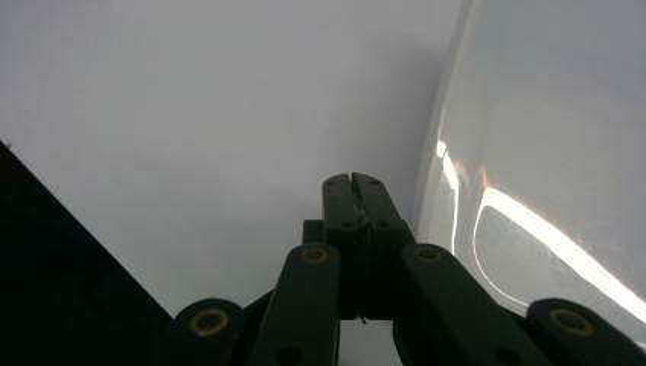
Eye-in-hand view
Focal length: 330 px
Query: Please determine whether pixel x=396, y=249 is closer to the camera than pixel x=128, y=252.
Result: Yes
Query: If I'm looking through this camera, how far away is pixel x=180, y=115 (metres)?
Result: 0.183 m
Query: I'd like the distance from the camera to pixel x=186, y=86. Measure in metres.
Result: 0.186 m
Query: Can you tell how far pixel x=223, y=90 is from the camera (metres)?
Result: 0.181 m
